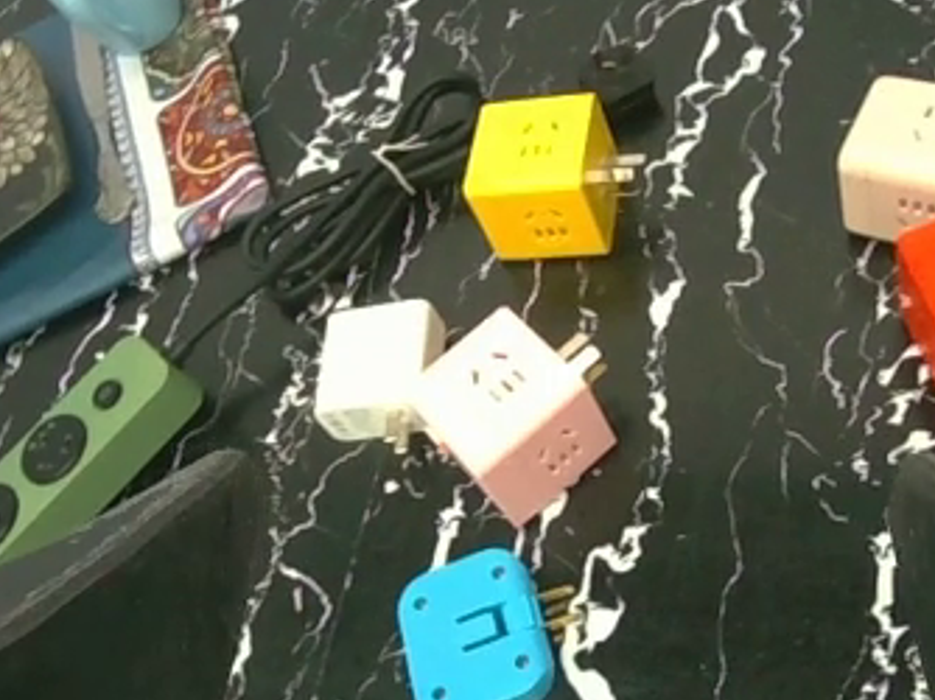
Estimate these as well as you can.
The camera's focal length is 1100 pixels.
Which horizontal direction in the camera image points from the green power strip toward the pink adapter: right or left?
right
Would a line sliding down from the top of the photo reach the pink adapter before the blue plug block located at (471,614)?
yes
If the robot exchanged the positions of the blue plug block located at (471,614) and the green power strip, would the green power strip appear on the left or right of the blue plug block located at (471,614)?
right
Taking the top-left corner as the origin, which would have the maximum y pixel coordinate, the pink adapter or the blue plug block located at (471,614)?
the blue plug block
